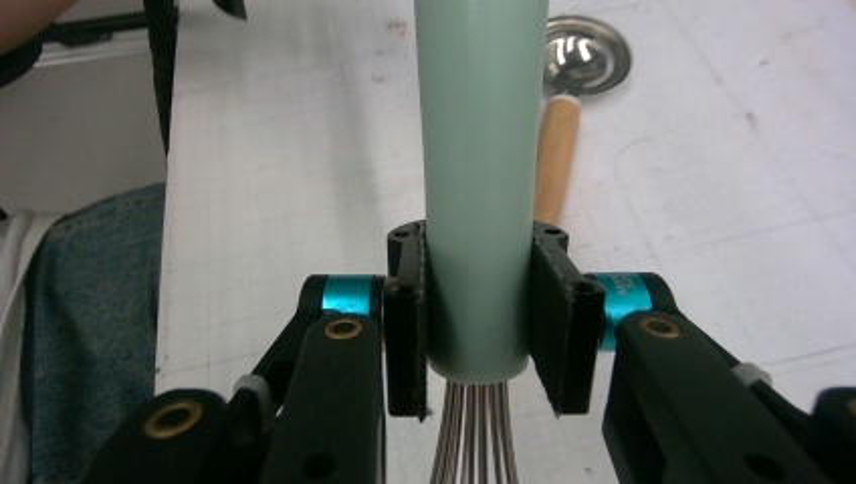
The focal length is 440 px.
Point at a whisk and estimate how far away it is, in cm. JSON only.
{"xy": [473, 458], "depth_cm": 9.2}
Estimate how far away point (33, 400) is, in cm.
27.3
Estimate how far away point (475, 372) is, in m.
0.091
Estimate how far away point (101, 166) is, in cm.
112.0
